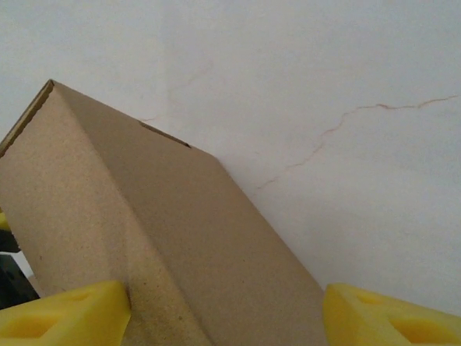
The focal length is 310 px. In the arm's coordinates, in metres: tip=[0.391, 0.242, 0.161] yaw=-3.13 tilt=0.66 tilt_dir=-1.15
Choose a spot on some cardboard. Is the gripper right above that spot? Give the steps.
Cardboard: at (104, 196)
Spot straight below the gripper: (240, 283)
Error right in the image: about -0.039 m
Error up in the image: about 0.031 m
Image right, in the arm's axes = (cos(yaw), sin(yaw)) = (cos(-3.13), sin(-3.13)) = (-1.000, -0.012)
Image up, in the arm's axes = (-sin(yaw), cos(yaw)) = (0.012, -1.000)
Move = error right * image right + error up * image up = -0.039 * (-1.000, -0.012) + 0.031 * (0.012, -1.000) = (0.039, -0.031) m
Target = tip + move = (0.391, 0.242) + (0.039, -0.031) = (0.430, 0.211) m
Distance to move = sqrt(0.039^2 + (-0.031)^2) = 0.050 m
Lined up (within 0.02 m)? 0.050 >= 0.02, so no
